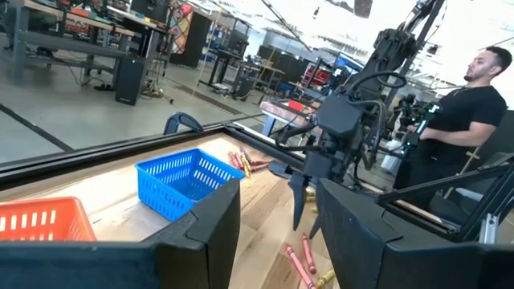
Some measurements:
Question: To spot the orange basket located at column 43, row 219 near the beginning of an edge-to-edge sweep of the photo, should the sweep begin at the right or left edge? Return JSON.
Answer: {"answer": "left"}

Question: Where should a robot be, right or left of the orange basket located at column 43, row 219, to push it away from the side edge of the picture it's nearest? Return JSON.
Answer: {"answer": "left"}

